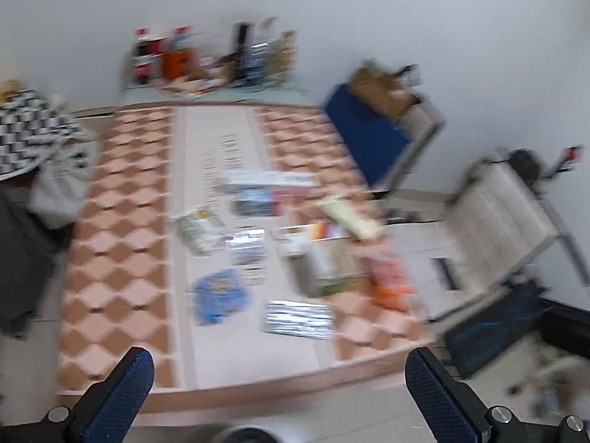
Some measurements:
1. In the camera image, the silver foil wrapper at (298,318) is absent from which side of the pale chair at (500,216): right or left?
right
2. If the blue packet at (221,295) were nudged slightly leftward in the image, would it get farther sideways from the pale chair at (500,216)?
yes
